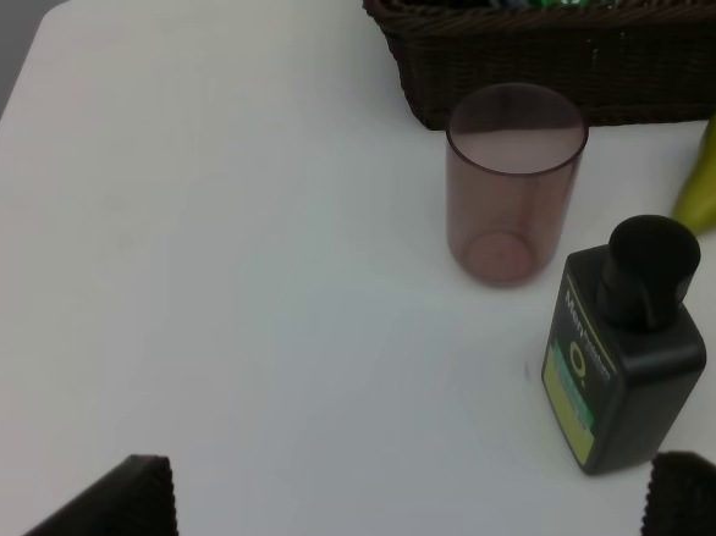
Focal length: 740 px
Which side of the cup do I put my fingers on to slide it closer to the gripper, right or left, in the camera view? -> right
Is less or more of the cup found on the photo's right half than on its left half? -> more
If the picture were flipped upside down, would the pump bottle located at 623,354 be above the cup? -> yes
